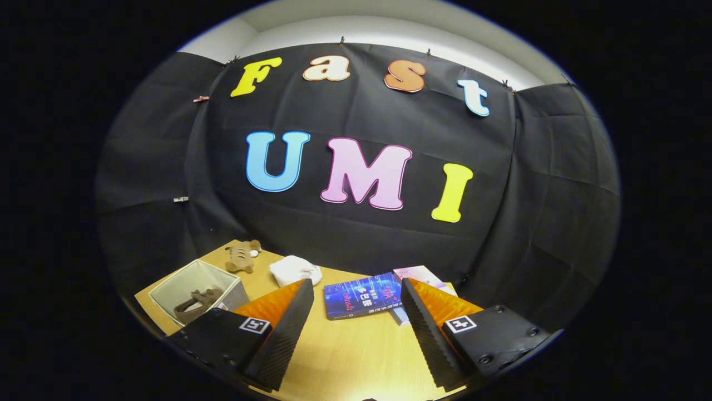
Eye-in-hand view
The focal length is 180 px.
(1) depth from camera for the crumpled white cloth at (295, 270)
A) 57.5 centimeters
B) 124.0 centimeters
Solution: A
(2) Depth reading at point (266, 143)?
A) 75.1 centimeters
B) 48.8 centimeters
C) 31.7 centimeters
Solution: A
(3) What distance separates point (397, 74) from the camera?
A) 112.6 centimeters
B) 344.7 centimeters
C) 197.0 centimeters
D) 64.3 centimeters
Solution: D
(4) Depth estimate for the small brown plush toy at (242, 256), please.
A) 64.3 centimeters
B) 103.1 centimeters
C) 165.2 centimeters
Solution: A
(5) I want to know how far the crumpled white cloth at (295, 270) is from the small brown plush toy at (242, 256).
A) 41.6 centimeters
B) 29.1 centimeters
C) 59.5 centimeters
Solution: B
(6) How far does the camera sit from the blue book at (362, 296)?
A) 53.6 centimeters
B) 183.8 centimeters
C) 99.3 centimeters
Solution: A
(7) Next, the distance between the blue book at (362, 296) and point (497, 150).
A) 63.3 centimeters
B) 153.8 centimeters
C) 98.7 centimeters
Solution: C
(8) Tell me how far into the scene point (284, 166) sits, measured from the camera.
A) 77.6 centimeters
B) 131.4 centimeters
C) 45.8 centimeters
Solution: A
